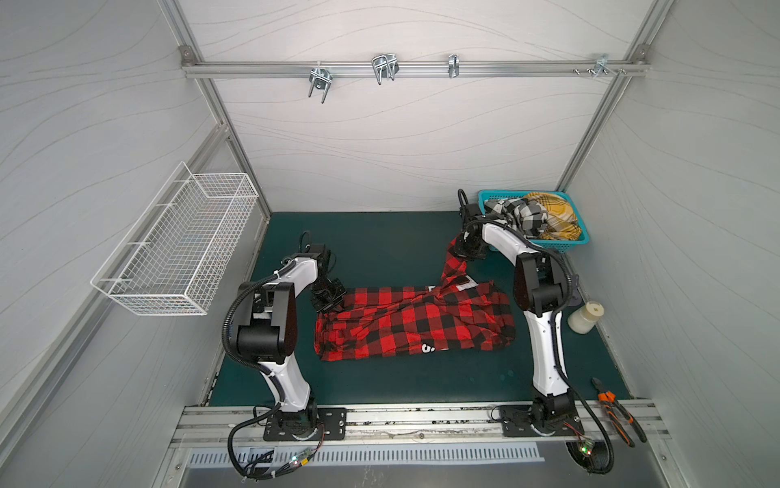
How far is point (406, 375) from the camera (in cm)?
84.1
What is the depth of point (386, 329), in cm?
89.7
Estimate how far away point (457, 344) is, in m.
0.861
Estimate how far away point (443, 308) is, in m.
0.952
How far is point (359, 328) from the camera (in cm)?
90.1
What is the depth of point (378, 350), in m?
0.857
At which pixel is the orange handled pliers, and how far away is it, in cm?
(603, 394), 78.3 cm
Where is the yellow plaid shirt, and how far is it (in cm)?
(562, 223), 106.9 cm
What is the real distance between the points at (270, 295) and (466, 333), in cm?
59.0
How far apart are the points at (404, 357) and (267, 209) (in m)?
0.826
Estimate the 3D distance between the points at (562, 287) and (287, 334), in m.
0.562
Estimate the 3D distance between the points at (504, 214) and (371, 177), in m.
0.533
